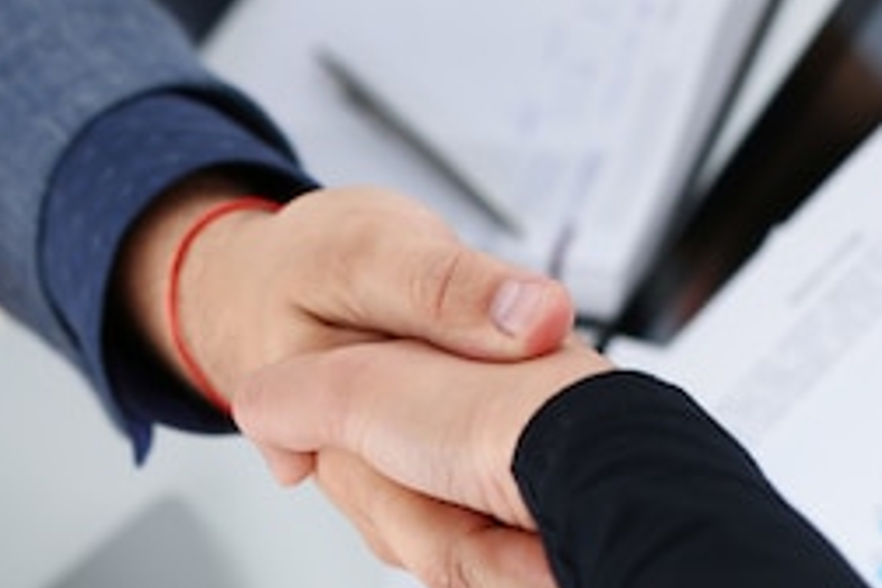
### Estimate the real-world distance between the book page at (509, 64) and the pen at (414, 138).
4.2 centimetres

